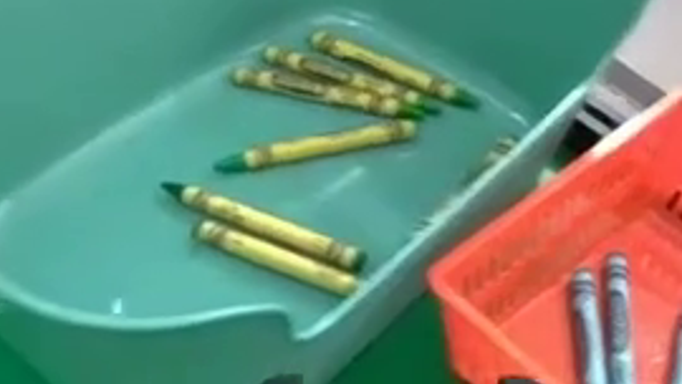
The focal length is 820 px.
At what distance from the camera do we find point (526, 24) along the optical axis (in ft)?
1.218

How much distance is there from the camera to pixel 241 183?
0.358 meters

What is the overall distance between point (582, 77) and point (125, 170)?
19.7 cm

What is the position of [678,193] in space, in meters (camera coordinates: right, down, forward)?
(0.142, 0.001, 0.349)

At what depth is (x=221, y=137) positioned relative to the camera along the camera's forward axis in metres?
0.375

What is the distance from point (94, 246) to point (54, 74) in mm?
70

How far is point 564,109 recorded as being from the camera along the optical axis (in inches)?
11.49

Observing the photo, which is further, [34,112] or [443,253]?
[34,112]

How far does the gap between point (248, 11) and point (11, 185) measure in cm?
14.1

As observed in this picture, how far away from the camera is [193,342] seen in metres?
0.183

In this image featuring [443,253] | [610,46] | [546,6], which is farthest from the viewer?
[546,6]

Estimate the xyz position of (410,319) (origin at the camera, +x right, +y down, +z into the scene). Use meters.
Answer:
(0.027, 0.050, 0.317)

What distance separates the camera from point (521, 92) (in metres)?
0.387

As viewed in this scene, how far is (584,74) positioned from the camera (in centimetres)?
34.5

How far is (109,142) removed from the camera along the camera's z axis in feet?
1.196

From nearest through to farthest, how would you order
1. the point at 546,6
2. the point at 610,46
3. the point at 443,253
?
the point at 443,253, the point at 610,46, the point at 546,6

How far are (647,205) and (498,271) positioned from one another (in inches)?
3.94

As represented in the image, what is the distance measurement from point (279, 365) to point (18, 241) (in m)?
0.163

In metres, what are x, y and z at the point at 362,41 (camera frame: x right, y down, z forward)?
(0.011, -0.074, 0.422)

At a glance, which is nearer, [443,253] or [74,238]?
[443,253]

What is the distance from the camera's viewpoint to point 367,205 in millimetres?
353

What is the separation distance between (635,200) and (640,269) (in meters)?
0.030
